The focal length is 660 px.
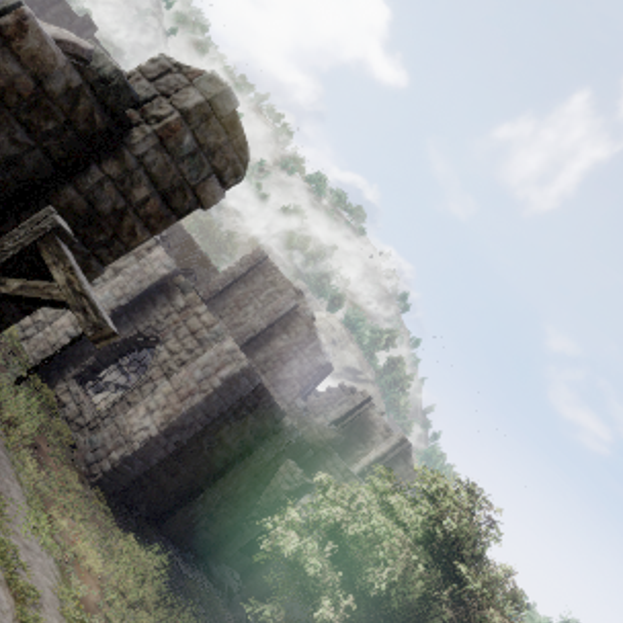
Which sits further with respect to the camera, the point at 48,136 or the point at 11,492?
the point at 11,492

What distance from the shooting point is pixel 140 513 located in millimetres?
22137

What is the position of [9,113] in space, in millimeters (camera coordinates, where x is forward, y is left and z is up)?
(6624, 3090, 2030)

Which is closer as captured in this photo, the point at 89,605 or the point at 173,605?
the point at 89,605

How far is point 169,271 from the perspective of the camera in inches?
894

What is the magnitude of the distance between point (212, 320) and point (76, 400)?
16.5 ft

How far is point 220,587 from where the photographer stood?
26941 mm

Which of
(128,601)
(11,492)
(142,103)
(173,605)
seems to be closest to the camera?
(142,103)

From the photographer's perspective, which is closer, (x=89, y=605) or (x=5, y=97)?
(x=5, y=97)

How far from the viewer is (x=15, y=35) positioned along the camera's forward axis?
620 cm

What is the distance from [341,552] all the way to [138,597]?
17.7 ft

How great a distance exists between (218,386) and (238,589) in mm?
13012

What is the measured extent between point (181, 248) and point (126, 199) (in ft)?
141

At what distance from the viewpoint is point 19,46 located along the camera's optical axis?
6.28 metres

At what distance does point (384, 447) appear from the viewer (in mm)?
48066

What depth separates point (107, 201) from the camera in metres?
7.62

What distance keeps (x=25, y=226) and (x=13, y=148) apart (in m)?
1.65

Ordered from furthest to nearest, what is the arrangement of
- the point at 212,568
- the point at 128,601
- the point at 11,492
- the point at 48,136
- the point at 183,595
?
the point at 212,568 → the point at 183,595 → the point at 128,601 → the point at 11,492 → the point at 48,136

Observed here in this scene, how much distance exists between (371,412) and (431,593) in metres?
33.4

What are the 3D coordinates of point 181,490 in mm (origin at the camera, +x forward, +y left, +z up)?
(22930, 4537, -6151)

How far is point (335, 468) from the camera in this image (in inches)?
1535

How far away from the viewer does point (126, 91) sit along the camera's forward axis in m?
7.14

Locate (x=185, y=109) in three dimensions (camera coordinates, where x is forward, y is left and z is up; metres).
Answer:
(7.46, 1.46, 2.34)
